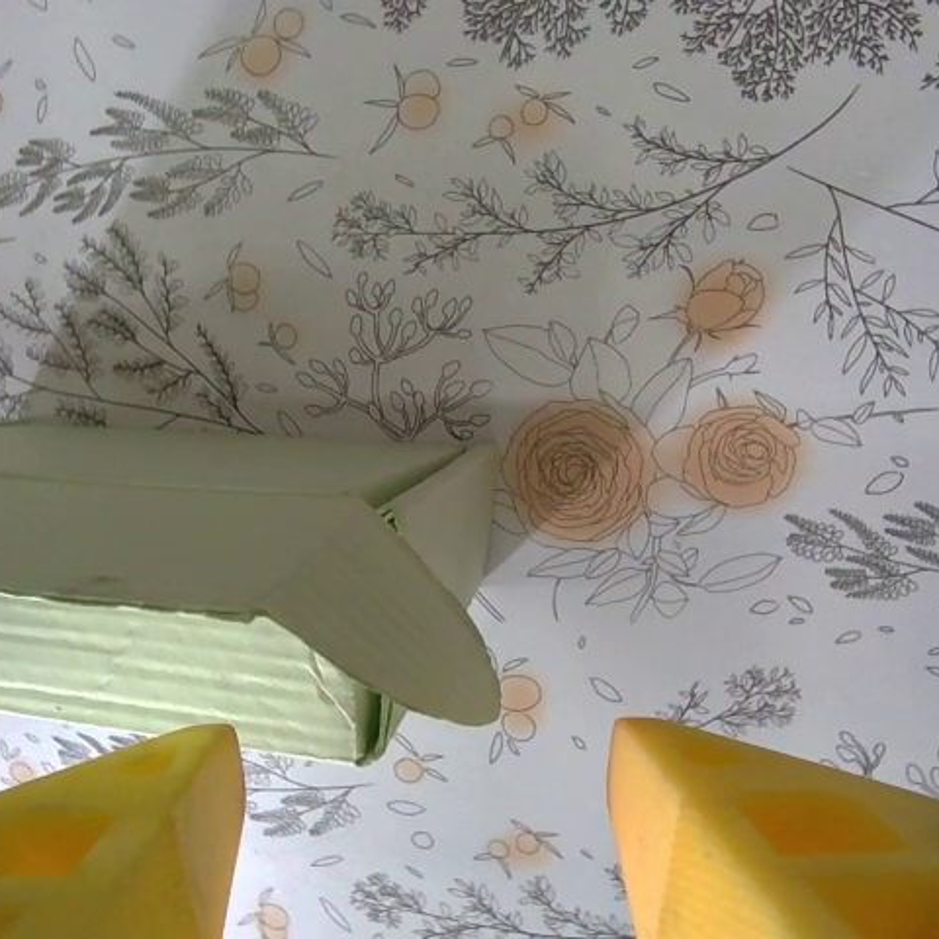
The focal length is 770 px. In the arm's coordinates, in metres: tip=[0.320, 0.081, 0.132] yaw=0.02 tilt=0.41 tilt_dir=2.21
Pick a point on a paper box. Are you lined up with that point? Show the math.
Paper box: pixel (151, 581)
Spot straight below the gripper: (456, 698)
Error right in the image: about -0.034 m
Error up in the image: about 0.022 m
Image right, in the arm's axes = (cos(yaw), sin(yaw)) = (cos(0.02), sin(0.02)) = (1.000, 0.020)
Image up, in the arm's axes = (-sin(yaw), cos(yaw)) = (-0.020, 1.000)
Move = error right * image right + error up * image up = -0.034 * (1.000, 0.020) + 0.022 * (-0.020, 1.000) = (-0.034, 0.021) m
Target = tip + move = (0.320, 0.081) + (-0.034, 0.021) = (0.286, 0.102) m
Distance to move = sqrt((-0.034)^2 + 0.021^2) = 0.040 m
Lined up (within 0.02 m)? 0.040 >= 0.02, so no
